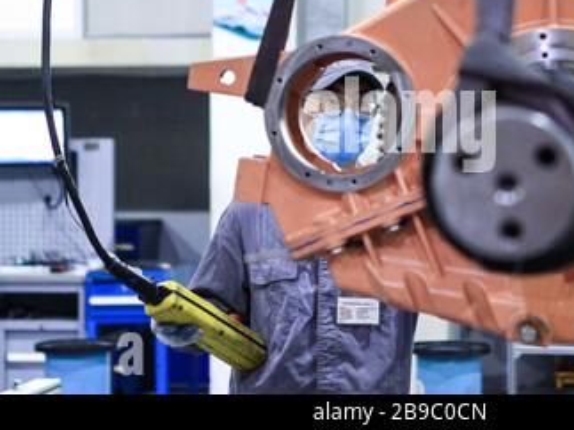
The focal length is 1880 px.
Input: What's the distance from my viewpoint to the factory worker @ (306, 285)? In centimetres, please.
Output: 435.3
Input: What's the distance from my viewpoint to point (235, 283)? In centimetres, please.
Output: 440.4
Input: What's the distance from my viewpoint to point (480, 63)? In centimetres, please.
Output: 226.6
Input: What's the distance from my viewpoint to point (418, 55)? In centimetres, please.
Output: 268.5
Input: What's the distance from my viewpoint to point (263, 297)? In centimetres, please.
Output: 435.6
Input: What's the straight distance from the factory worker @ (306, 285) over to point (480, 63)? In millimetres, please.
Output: 2152
